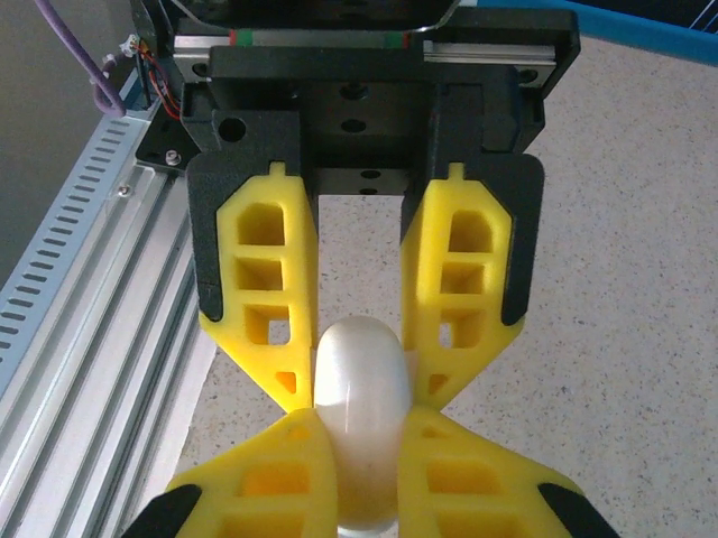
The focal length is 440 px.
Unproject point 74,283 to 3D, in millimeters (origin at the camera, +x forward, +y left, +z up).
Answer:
(345, 227, -7)

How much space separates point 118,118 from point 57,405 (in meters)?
0.266

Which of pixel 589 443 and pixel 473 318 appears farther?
pixel 589 443

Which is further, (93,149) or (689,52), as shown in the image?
(689,52)

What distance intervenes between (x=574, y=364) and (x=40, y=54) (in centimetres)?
59.0

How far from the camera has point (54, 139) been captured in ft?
1.314

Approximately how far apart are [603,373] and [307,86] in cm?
36.5

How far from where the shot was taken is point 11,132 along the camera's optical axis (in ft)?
1.306

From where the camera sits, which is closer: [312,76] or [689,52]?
[312,76]

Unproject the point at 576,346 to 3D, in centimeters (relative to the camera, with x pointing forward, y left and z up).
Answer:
(37.3, -18.4, -6.3)

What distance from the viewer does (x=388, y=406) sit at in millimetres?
83

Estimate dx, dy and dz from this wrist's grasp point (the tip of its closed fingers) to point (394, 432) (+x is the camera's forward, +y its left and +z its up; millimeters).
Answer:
(-12, -5, 5)

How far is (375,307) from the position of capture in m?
0.366

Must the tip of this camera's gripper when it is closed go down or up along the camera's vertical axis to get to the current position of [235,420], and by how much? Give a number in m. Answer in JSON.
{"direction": "down", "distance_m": 0.072}

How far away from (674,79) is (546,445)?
492 mm

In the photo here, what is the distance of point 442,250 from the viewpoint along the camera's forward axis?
100 mm

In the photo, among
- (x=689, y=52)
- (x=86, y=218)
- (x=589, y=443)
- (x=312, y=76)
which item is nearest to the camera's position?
(x=312, y=76)

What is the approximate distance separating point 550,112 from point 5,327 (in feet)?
1.811

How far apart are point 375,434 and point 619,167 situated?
1.621 feet

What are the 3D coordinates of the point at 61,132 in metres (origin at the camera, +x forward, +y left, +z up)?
(0.404, 0.279, 0.131)

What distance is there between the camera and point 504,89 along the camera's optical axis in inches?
3.89

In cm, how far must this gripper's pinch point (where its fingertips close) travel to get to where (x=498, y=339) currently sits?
3.8

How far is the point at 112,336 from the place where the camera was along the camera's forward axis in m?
0.332

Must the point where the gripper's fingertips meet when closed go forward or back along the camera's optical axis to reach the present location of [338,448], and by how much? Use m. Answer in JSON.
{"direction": "back", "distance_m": 0.020}

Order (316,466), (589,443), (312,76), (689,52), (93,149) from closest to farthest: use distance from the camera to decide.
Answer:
(316,466), (312,76), (589,443), (93,149), (689,52)

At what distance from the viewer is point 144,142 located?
0.396 metres

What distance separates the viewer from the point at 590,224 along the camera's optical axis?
42.9 cm
